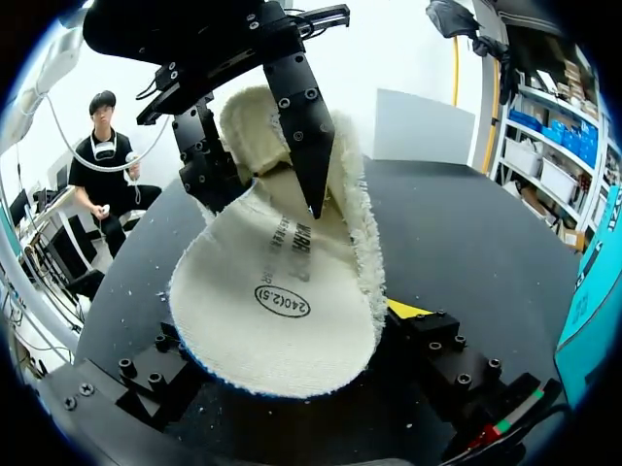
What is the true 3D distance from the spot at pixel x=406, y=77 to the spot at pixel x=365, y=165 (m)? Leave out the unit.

1.563

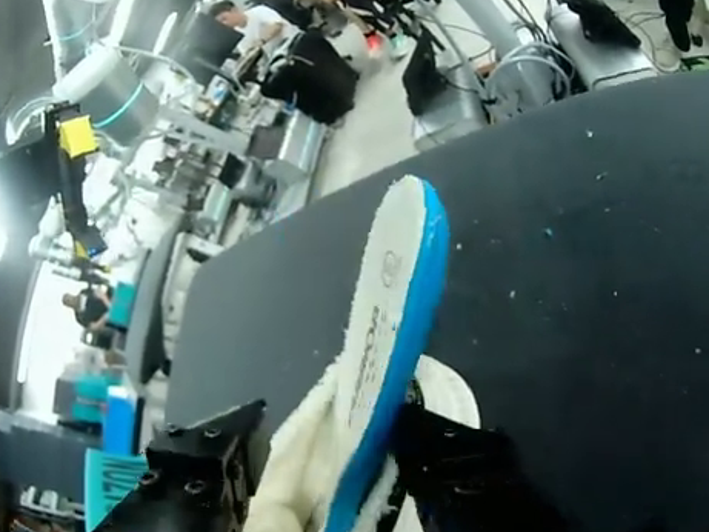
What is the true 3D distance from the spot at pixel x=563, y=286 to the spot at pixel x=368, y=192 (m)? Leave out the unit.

0.173

